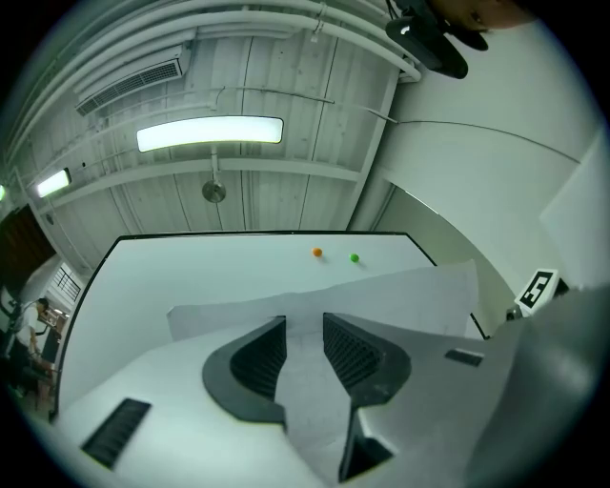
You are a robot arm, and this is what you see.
Input: need distance the orange magnet at [316, 253] to the green magnet at [355, 256]
In centimetres, please. Answer in JSON.
Output: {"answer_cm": 12.0}
Input: I'd like the distance from the camera to the orange magnet at [316, 253]. In centimetres, please. Answer in JSON.
Output: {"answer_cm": 41.3}
Input: Work out how far the green magnet at [355, 256] is from the camera's viewpoint. In centimetres, please. Answer in JSON.
Output: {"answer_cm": 42.4}
Input: quick q: the point at [376, 253] under 30 cm from the cam? Answer in JSON.
Output: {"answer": false}
Input: distance camera the point at [372, 252]
In centimetres, please. Answer in JSON.
Output: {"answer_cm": 48.0}
Input: How much distance separates the camera from the point at [314, 373]? In centimetres, please. Answer in JSON.
Output: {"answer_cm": 19.5}
Input: i need the depth for the point at [435, 243]
In centimetres, please. Answer in JSON.
Output: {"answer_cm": 108.0}
Input: Estimate depth: the point at [316, 161]. In centimetres, please. Answer in JSON.
Output: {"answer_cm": 149.0}
